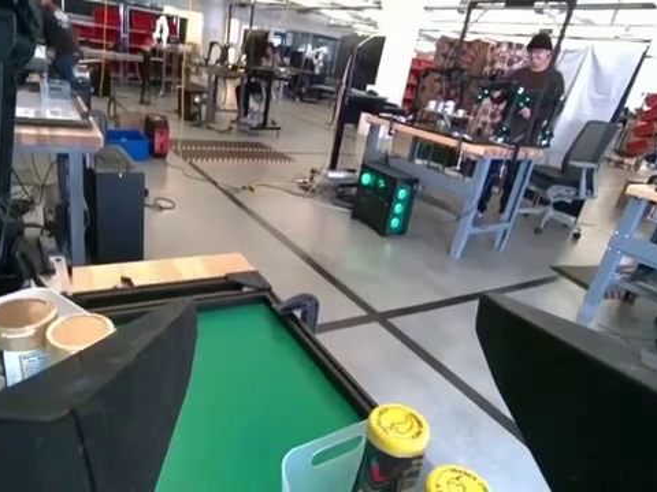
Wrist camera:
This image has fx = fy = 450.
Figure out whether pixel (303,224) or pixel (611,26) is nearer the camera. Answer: pixel (303,224)
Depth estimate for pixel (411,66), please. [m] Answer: approx. 4.23 metres
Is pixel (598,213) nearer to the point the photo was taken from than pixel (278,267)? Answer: no
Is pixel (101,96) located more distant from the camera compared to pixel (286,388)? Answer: yes
